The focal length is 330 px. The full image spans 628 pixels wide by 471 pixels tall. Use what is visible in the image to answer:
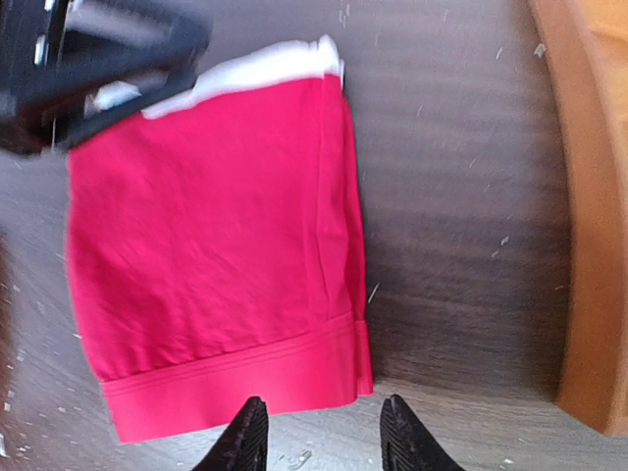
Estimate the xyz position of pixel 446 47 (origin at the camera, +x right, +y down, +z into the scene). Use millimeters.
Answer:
(82, -119, 179)

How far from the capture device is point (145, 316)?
15.7cm

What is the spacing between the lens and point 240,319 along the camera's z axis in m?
0.158

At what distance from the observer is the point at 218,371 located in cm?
14.9

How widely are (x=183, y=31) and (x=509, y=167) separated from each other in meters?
0.165

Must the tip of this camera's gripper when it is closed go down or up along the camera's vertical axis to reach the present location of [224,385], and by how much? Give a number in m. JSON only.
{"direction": "down", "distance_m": 0.019}

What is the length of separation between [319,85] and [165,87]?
0.281 feet

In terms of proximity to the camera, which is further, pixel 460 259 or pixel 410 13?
pixel 410 13

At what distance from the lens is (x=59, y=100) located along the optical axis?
0.260 feet

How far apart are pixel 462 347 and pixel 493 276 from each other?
3.7cm

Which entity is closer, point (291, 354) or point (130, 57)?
point (130, 57)

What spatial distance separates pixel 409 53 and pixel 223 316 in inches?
7.45

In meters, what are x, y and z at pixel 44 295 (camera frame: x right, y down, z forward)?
(-0.234, 0.053, 0.214)

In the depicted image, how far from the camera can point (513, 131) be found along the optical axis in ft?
0.517

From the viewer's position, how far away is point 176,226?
0.179 m

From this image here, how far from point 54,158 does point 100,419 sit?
9.64 inches

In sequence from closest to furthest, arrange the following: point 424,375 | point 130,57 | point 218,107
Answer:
point 130,57 < point 424,375 < point 218,107

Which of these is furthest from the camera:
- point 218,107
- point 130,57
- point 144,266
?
point 218,107

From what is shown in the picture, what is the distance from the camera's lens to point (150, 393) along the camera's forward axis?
13.9 centimetres

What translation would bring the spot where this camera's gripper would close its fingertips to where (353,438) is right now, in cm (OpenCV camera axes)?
(1.6, 4.5, 4.9)

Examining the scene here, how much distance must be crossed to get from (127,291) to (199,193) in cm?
7.0

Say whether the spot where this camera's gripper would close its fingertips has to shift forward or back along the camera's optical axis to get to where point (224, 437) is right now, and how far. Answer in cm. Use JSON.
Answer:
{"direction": "back", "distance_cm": 2.4}

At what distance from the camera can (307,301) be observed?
0.152 meters

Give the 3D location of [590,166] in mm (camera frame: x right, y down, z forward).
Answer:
(130, -32, 120)

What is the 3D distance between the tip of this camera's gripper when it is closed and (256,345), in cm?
6.8

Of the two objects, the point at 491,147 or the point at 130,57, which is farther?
the point at 491,147

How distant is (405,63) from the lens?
0.183 meters
